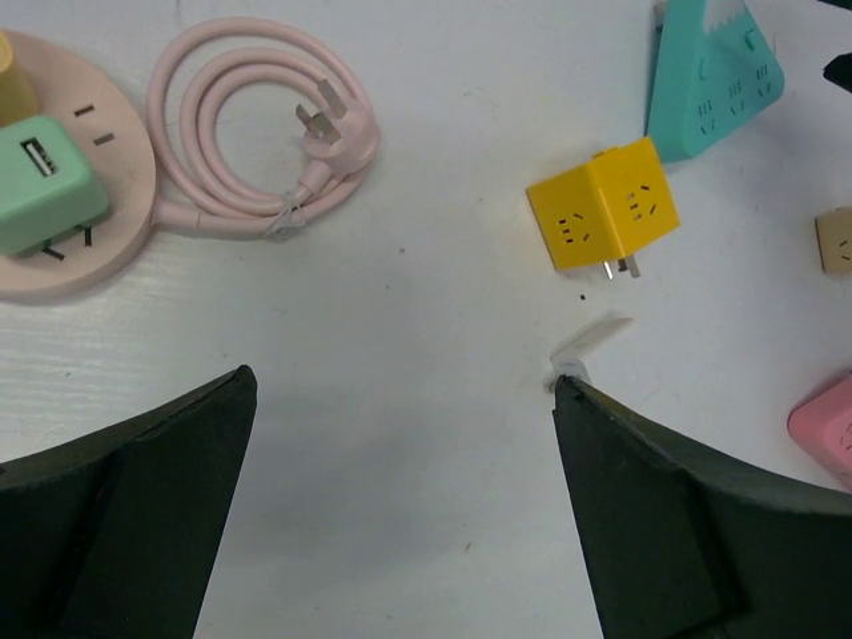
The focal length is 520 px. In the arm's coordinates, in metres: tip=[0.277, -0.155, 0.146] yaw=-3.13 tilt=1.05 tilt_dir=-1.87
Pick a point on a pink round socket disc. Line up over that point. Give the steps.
Pink round socket disc: at (95, 246)
Going straight down, the gripper lands at: (290, 376)
Error right in the image ≈ -0.087 m
Error up in the image ≈ 0.052 m
Image right, in the arm's axes = (cos(yaw), sin(yaw)) = (cos(-3.13), sin(-3.13)) = (-1.000, -0.012)
Image up, in the arm's axes = (-sin(yaw), cos(yaw)) = (0.012, -1.000)
Move = error right × image right + error up × image up = -0.087 × (-1.000, -0.012) + 0.052 × (0.012, -1.000) = (0.088, -0.051) m
New position = tip + move = (0.277, -0.155) + (0.088, -0.051) = (0.365, -0.206) m
Distance to move = √(0.088² + (-0.051)²) = 0.102 m
Lined up before the move (within 0.02 m)? 0.102 ≥ 0.02, so no
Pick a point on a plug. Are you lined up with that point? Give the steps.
Plug: at (47, 181)
Going straight down, the gripper lands at: (290, 376)
Error right in the image ≈ -0.097 m
Error up in the image ≈ 0.062 m
Image right, in the arm's axes = (cos(yaw), sin(yaw)) = (cos(-3.13), sin(-3.13)) = (-1.000, -0.012)
Image up, in the arm's axes = (-sin(yaw), cos(yaw)) = (0.012, -1.000)
Move = error right × image right + error up × image up = -0.097 × (-1.000, -0.012) + 0.062 × (0.012, -1.000) = (0.098, -0.061) m
New position = tip + move = (0.277, -0.155) + (0.098, -0.061) = (0.375, -0.216) m
Distance to move = √(0.098² + (-0.061)²) = 0.115 m
Lined up (within 0.02 m)? 0.115 ≥ 0.02, so no
